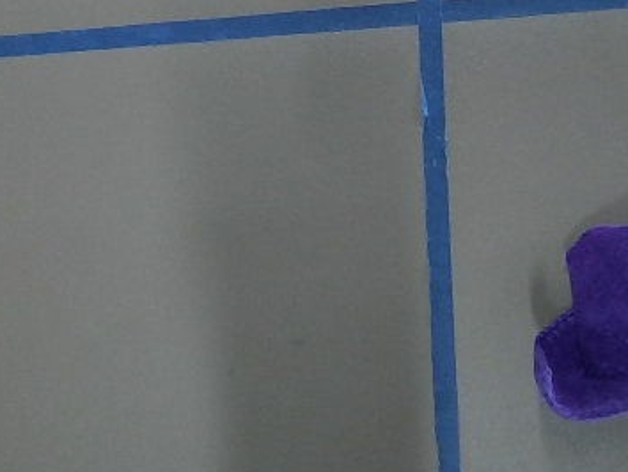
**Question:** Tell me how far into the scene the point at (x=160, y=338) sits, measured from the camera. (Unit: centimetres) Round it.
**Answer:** It's 38 centimetres away.

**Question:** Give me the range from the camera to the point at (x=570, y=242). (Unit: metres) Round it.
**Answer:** 0.34 metres or so.

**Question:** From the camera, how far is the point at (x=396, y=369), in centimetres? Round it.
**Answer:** The depth is 36 centimetres.

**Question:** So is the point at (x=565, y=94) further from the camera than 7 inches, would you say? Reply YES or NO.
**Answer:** YES.

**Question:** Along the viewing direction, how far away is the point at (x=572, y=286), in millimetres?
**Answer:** Estimated at 329 millimetres.

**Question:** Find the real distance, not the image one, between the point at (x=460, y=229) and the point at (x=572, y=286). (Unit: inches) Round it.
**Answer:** It's about 2 inches.

